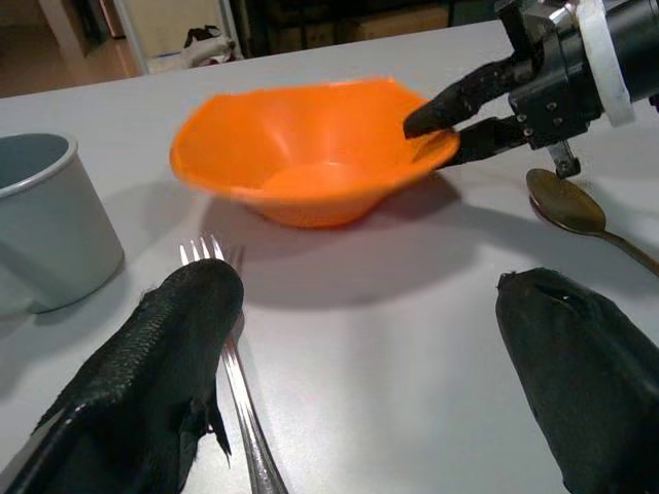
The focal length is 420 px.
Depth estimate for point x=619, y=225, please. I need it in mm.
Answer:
280
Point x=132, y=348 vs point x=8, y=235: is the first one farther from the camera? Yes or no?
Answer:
No.
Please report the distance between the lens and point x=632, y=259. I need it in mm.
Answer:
257
